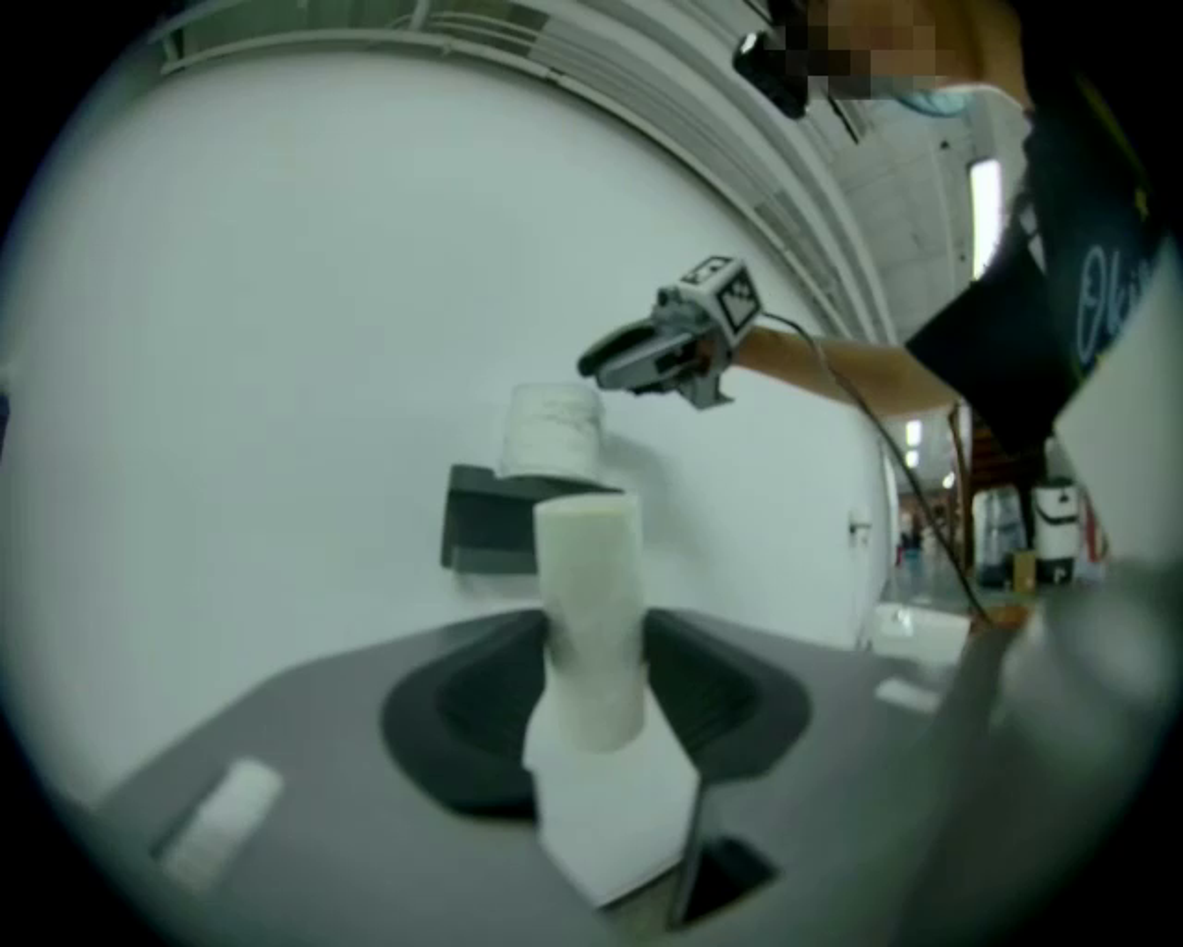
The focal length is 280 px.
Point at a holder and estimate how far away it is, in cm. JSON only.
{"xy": [487, 524], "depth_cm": 28.8}
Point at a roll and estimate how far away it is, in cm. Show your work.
Pixel: (549, 430)
Opposite edges: (503, 430), (601, 434)
Size in the image = sqrt((601 - 503)^2 + (434 - 430)^2) = 98 px
Physical size: about 9.3 cm
Distance = focal length * physical size / size in the image = 280 * 9.3 / 98 = 26.6 cm
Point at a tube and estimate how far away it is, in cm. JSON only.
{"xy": [592, 613], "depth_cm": 8.8}
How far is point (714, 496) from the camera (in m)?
0.506
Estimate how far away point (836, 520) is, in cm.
95.0
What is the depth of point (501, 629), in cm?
7.1
